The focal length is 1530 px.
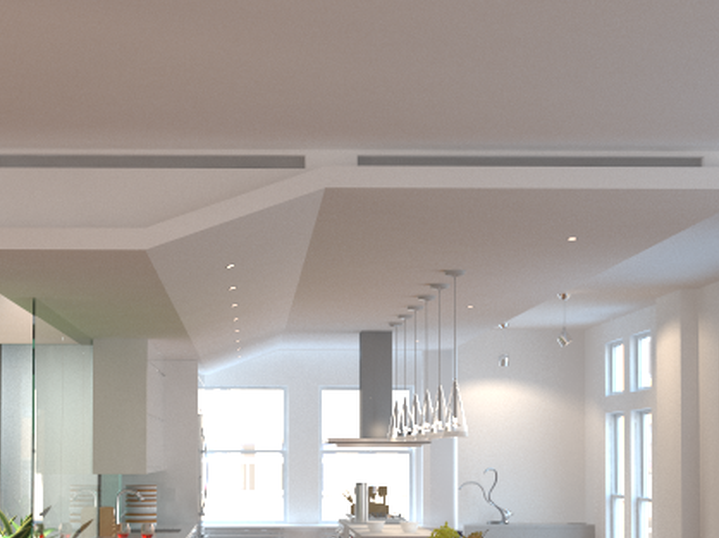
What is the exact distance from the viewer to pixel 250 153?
643cm

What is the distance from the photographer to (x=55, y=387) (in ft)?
29.2

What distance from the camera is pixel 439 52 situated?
4.93 m

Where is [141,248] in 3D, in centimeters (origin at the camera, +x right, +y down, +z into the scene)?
(-89, -8, 622)

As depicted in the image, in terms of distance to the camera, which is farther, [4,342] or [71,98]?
[4,342]

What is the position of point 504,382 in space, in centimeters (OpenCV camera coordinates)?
(149, 117, 1572)

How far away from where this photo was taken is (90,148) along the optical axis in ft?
20.9

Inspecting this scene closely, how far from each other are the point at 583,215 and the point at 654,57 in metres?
2.11

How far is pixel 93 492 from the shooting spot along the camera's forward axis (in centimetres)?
1102

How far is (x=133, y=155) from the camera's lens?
6425mm

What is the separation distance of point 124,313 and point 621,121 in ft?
13.0

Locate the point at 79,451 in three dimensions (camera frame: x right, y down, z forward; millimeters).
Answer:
(-1884, 1225, 10137)

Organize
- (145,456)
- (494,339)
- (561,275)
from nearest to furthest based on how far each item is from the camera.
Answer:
(561,275), (145,456), (494,339)

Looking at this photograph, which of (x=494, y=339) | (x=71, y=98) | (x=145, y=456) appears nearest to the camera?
(x=71, y=98)

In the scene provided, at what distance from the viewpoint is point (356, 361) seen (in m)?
16.2

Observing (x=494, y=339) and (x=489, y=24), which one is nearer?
(x=489, y=24)

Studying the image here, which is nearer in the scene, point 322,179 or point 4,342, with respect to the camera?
point 322,179

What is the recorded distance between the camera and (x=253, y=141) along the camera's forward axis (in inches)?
247

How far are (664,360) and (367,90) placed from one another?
24.5 ft

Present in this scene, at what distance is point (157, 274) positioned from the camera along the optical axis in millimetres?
7059

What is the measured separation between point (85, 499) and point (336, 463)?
5954mm

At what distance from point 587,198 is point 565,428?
936cm

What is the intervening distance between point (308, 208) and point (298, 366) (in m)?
9.50
